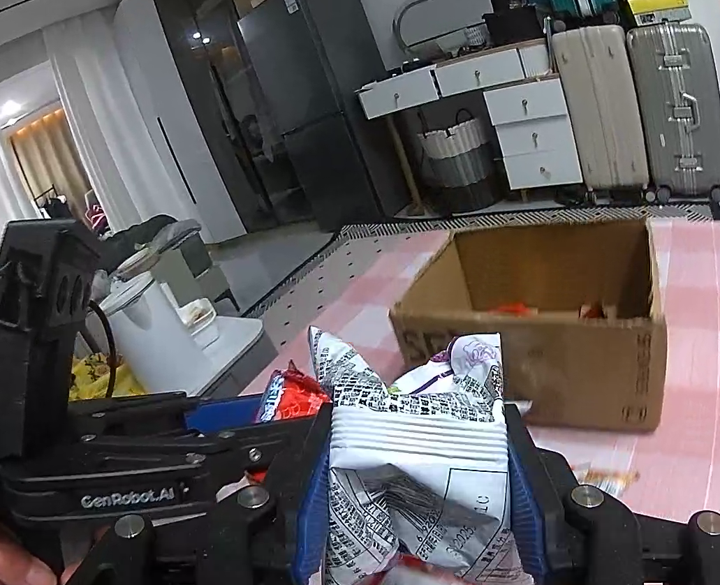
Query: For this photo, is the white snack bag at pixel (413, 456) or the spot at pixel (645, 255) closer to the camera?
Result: white snack bag at pixel (413, 456)
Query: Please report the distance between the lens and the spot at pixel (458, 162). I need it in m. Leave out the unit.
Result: 2.22
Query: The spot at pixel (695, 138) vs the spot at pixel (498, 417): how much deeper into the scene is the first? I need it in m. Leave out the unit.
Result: 1.27
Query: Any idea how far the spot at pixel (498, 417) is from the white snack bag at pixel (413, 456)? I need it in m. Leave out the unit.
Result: 0.03
